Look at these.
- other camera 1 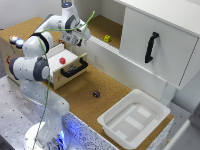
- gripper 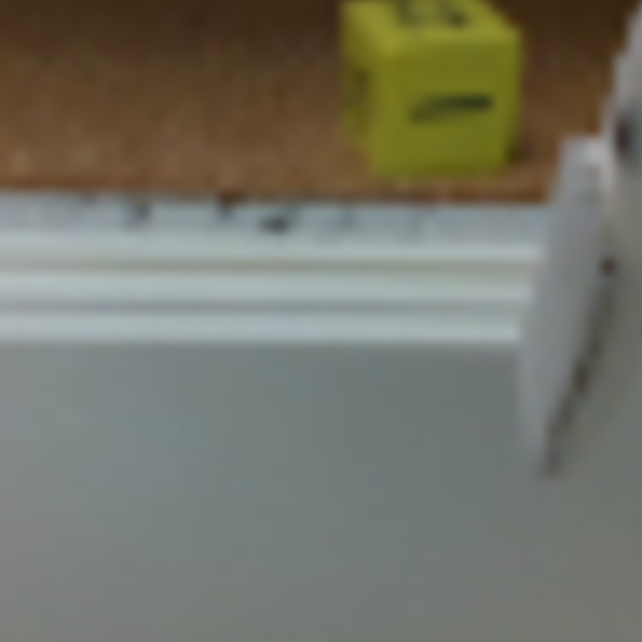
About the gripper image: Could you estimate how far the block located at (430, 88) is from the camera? Approximately 35.3 cm
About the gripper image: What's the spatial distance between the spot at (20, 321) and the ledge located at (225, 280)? Approximately 4.9 cm
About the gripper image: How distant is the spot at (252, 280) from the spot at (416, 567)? Approximately 8.1 cm
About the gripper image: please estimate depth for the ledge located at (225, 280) Approximately 34.1 cm
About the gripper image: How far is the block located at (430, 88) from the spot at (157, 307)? Approximately 8.6 cm
